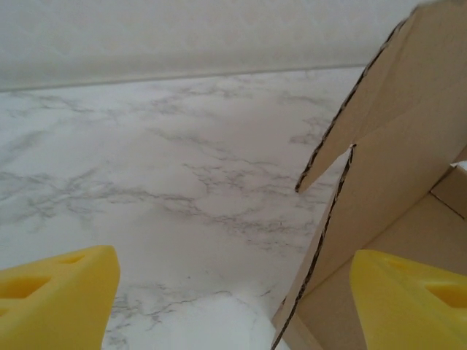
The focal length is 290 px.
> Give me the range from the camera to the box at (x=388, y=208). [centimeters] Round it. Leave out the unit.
27
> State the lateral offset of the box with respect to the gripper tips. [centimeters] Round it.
right: 15
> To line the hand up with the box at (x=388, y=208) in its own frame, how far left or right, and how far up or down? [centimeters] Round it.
right: 15 and down: 9
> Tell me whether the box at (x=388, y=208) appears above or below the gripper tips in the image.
above
